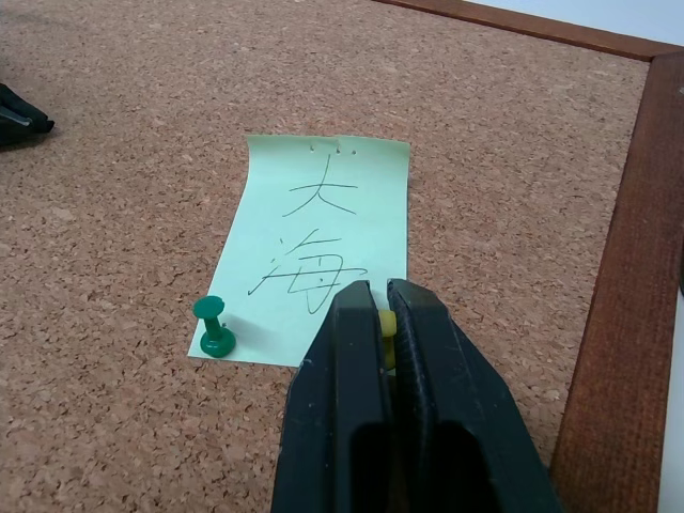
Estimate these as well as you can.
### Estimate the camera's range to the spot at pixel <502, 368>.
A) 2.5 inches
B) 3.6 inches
B

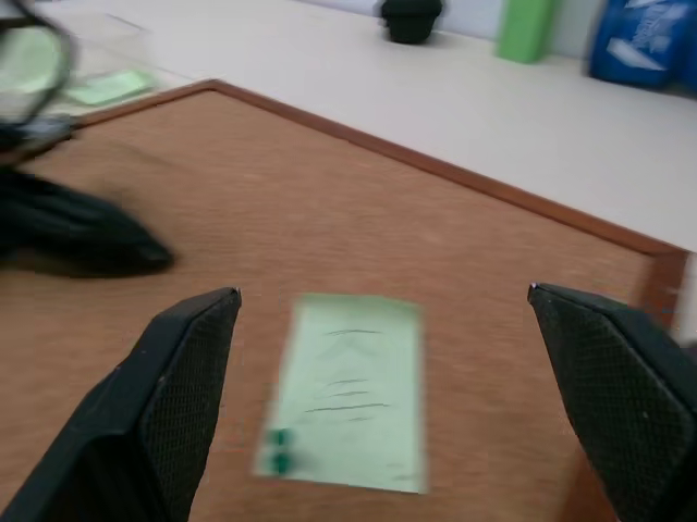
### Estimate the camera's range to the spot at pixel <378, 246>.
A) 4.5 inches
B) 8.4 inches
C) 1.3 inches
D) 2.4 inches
B

